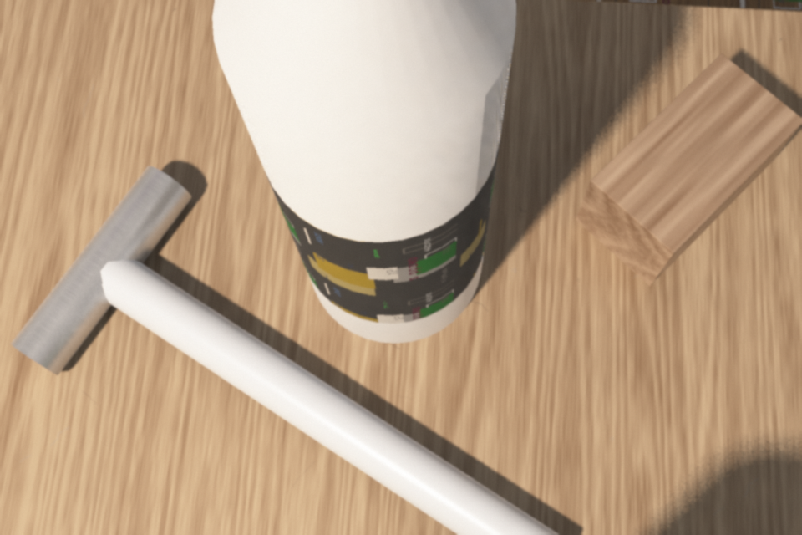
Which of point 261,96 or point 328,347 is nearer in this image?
point 261,96

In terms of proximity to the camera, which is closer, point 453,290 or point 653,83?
point 453,290

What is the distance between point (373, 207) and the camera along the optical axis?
31.9cm

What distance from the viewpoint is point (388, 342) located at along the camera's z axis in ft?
1.635

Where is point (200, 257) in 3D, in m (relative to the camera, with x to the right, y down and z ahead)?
(-0.103, -0.005, 0.516)

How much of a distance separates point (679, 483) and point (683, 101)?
180 mm

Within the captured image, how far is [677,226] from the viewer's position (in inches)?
17.97

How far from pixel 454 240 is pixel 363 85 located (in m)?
0.126

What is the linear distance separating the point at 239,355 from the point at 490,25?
9.76 inches

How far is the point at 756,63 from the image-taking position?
538 mm

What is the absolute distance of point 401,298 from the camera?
0.423 m

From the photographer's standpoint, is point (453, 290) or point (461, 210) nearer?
point (461, 210)

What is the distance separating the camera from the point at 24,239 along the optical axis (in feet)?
1.714

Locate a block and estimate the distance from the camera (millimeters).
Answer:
[686, 168], 465 millimeters

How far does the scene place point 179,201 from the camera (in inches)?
19.93

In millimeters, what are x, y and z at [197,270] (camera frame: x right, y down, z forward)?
(-104, 2, 514)

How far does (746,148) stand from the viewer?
467 mm

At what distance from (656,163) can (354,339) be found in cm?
16.8
